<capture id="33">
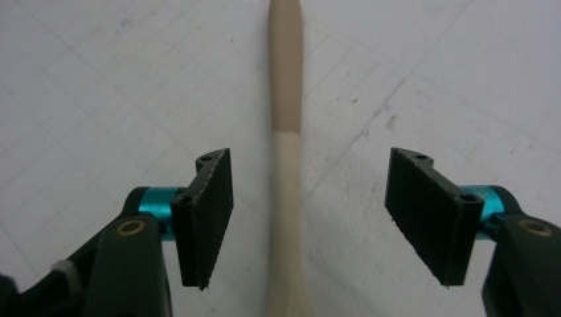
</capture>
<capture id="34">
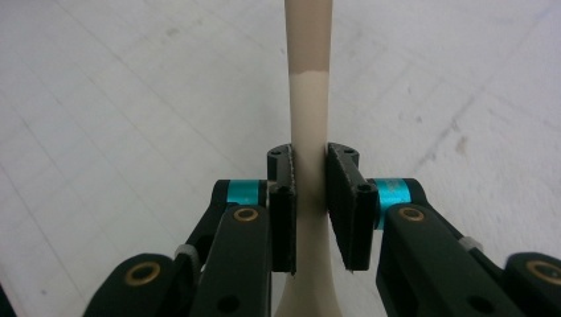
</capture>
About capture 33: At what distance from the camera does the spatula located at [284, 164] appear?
approximately 0.157 m
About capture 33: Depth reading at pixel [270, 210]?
approximately 0.149 m
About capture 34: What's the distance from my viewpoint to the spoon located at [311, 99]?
approximately 0.095 m
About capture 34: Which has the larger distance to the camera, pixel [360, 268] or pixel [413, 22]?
pixel [413, 22]
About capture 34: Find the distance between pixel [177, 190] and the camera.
approximately 0.152 m
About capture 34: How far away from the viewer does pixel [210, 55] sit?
approximately 0.192 m
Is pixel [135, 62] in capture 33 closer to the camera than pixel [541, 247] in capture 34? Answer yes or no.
no
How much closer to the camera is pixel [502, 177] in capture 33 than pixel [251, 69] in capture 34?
0.034 m
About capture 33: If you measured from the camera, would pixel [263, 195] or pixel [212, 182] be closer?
pixel [212, 182]
